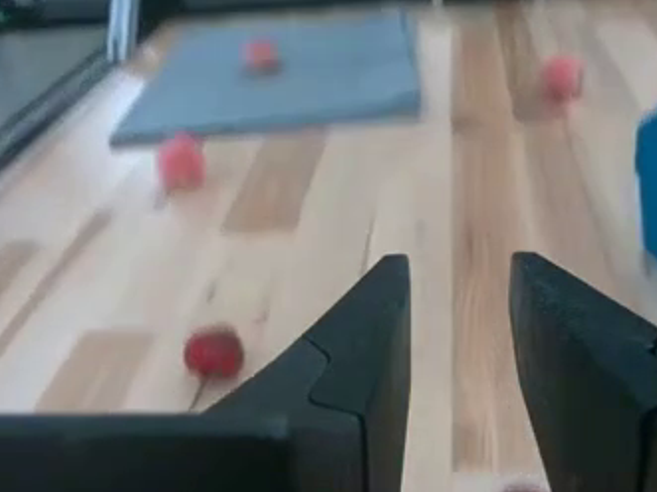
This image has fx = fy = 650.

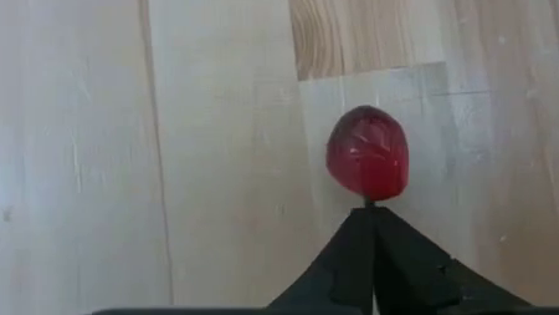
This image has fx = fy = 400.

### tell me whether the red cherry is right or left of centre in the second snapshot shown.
Right

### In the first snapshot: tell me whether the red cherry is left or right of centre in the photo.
Left

